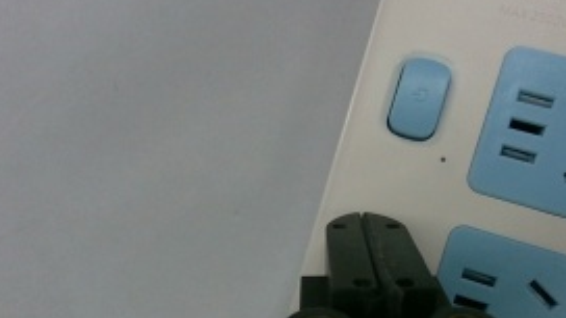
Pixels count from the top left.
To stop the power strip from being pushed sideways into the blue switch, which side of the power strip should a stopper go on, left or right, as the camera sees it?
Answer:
Left.
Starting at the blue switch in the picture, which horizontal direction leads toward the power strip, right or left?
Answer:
Right.
